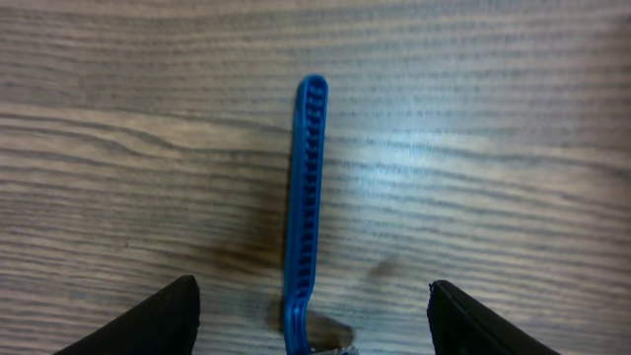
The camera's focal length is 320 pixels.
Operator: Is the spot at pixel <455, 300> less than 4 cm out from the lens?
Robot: No
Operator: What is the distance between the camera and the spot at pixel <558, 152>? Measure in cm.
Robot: Approximately 13.0 cm
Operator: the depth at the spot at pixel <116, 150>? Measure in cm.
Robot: Approximately 13.2 cm
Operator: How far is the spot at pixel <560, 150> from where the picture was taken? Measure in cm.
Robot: Approximately 13.0 cm
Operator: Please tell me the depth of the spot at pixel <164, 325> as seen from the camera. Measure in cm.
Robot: Approximately 7.4 cm
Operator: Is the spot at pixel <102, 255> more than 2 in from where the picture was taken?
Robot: Yes
